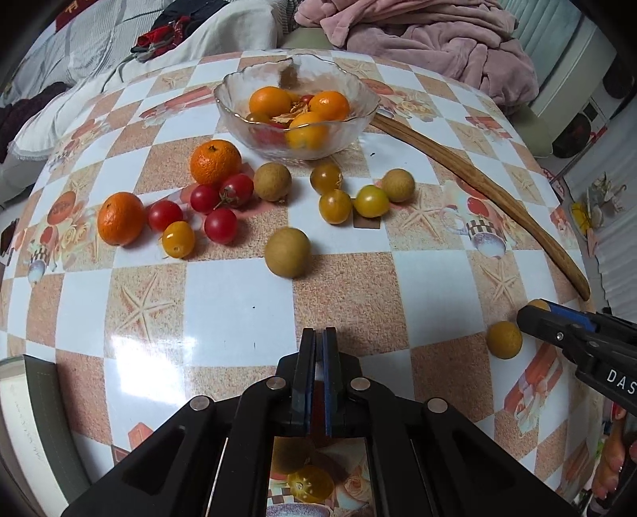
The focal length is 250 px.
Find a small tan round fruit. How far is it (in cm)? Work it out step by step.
Pixel: (288, 248)
Opposite edges: (281, 276), (293, 228)
Size in the image = √((293 − 281)² + (276 − 228)²) = 49 px
Actual size ≈ 2.7 cm
Depth = focal length × actual size / size in the image = 250 × 2.7 / 49 = 13.8 cm
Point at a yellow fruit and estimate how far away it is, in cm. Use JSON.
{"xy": [399, 185], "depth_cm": 15.4}
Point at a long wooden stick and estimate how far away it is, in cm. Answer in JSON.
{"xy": [465, 171], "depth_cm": 19.0}
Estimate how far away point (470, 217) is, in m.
0.181
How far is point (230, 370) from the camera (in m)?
0.119
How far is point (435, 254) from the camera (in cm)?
16.2
